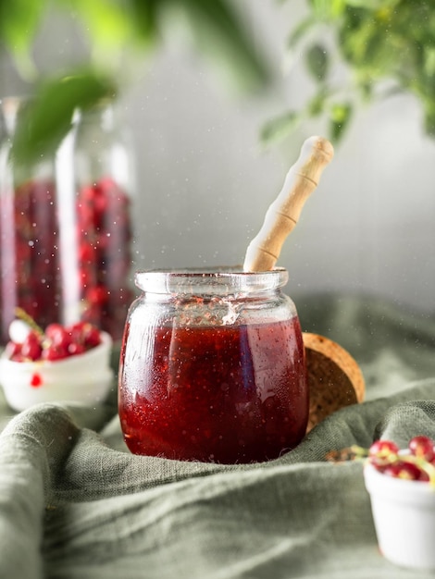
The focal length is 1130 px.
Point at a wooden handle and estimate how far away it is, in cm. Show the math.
Location: (288, 204)
Edge pixels: (252, 270), (324, 139)
Size in the image = sqrt((324 - 252)^2 + (270 - 139)^2) = 149 px
True size ≈ 6.8 cm
Depth = focal length * true size / size in the image = 1130 * 6.8 / 149 = 51.6 cm
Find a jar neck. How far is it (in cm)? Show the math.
Location: (211, 282)
Edge pixels: (135, 282), (285, 282)
Size in the image = 285 - 135 = 150 px
True size ≈ 6.6 cm
Depth = focal length * true size / size in the image = 1130 * 6.6 / 150 = 49.7 cm
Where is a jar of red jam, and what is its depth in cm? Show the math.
Location: (213, 368)
Edge pixels: (202, 270), (224, 462)
Size in the image = sqrt((224 - 202)^2 + (462 - 270)^2) = 193 px
True size ≈ 8.4 cm
Depth = focal length * true size / size in the image = 1130 * 8.4 / 193 = 49.2 cm
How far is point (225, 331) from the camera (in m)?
0.48
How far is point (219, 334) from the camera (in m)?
0.48
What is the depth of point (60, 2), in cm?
24.3
